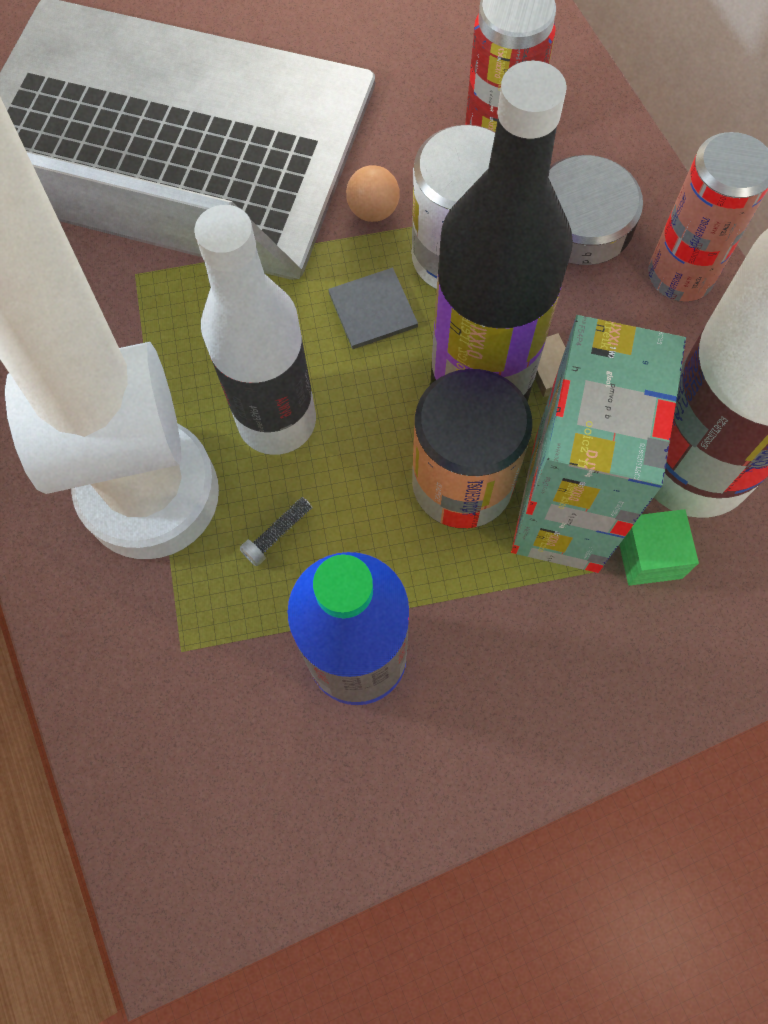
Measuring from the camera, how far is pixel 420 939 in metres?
1.17

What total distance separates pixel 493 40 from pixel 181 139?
0.882ft

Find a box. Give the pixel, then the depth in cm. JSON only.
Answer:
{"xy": [599, 443], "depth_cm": 51.2}

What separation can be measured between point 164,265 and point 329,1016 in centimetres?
90.0

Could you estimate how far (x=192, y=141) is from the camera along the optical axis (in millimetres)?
783

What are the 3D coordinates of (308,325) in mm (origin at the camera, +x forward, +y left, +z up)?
(737, 59, 146)

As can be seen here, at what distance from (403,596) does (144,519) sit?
0.719ft

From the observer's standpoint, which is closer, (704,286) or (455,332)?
(455,332)

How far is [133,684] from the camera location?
645 millimetres

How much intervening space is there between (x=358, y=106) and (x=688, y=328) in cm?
33.2

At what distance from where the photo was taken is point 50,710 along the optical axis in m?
0.64

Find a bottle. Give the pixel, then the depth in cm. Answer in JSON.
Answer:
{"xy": [351, 626], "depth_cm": 49.1}

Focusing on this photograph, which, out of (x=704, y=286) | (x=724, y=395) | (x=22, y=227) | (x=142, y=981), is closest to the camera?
(x=22, y=227)

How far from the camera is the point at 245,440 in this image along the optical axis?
699 millimetres

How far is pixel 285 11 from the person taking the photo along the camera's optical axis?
2.781 ft

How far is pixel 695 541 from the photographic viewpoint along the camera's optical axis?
0.68 metres

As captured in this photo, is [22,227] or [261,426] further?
[261,426]

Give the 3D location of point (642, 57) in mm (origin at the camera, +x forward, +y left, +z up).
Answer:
(1132, -311, 547)

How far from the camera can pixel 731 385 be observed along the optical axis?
0.52m
